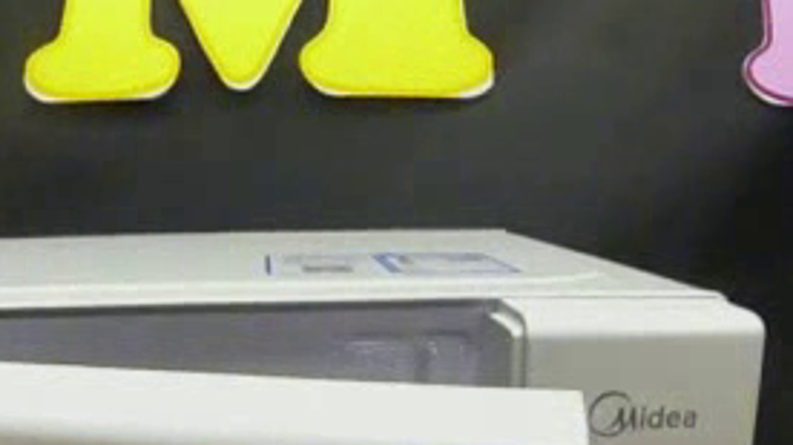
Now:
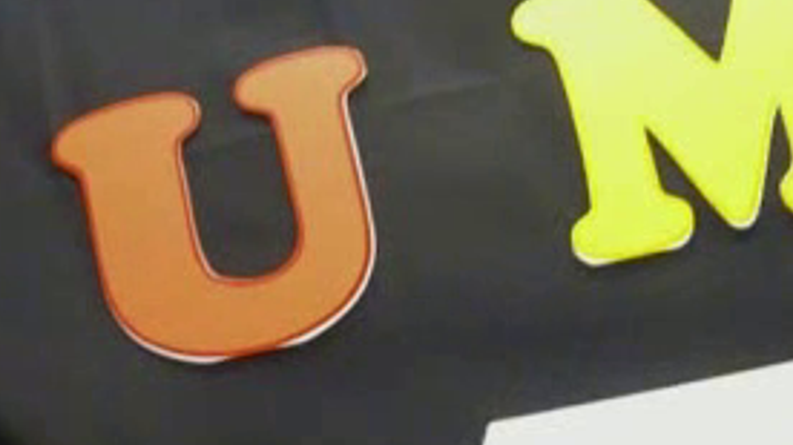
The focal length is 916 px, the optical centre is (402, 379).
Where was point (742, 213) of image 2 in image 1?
[244, 73]
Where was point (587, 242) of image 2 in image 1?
[43, 74]
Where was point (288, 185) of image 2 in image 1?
out of view
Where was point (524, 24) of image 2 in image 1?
out of view
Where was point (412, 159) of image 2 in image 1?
out of view
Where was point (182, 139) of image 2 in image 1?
out of view
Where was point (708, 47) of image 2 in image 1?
out of view
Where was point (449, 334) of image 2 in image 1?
out of view
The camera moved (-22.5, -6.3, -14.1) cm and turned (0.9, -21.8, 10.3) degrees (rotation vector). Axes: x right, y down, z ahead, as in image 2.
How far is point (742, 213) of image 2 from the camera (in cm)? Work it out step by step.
In image 1: (244, 73)
Lens distortion: too large to triangulate
Estimated depth ≈ 77.4 cm
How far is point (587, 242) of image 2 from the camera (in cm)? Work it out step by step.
In image 1: (43, 74)
Lens distortion: too large to triangulate
Estimated depth ≈ 79.1 cm
